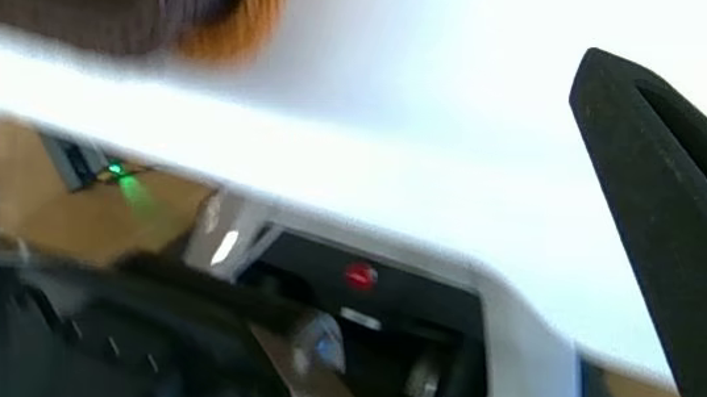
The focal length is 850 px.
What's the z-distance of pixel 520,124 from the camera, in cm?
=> Its depth is about 43.5 centimetres.
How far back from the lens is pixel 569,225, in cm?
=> The camera is 43.4 centimetres from pixel 569,225.
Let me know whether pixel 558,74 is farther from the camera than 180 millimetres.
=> yes
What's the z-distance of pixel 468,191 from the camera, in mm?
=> Roughly 447 millimetres.
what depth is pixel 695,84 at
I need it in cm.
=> 40.8 centimetres, roughly.
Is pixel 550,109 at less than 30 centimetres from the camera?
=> no
